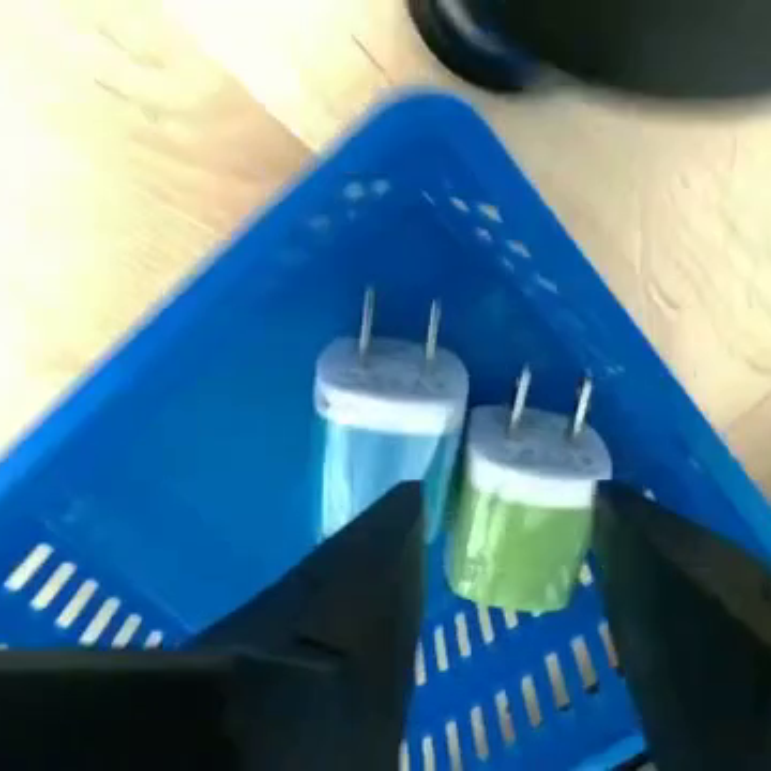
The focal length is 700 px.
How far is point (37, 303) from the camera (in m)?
0.155
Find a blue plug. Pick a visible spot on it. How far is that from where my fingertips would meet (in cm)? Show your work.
Where the fingertips would meet: at (508, 509), depth: about 10.9 cm
Blue plug: at (380, 437), depth: about 13.1 cm
Ahead = object depth - fingertip depth = 13.1 - 10.9 = 2.2 cm
Right of the fingertips: about -2.2 cm
Down from the fingertips: about -1.0 cm
Distance = sqrt(ahead^2 + right^2 + down^2) = sqrt(2.2^2 + (-2.2)^2 + (-1.0)^2) = 3.3 cm
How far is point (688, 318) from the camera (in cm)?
15.7
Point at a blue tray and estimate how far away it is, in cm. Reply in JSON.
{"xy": [180, 493], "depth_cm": 17.3}
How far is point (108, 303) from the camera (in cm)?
15.5
